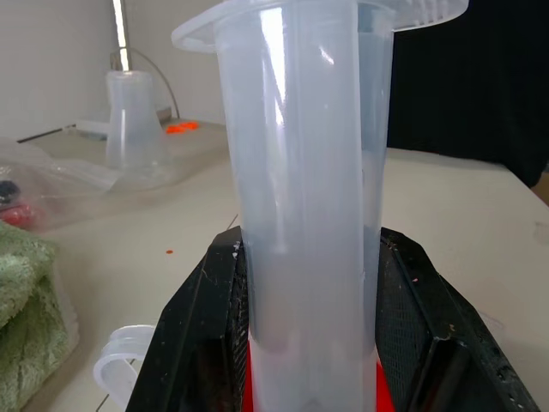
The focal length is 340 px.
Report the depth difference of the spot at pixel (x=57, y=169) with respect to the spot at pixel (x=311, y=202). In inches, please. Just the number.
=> 11.4
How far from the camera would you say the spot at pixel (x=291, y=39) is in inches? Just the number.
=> 2.5
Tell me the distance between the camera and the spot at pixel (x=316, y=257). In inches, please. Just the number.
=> 2.9
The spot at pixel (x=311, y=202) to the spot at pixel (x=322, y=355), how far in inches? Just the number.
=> 1.5
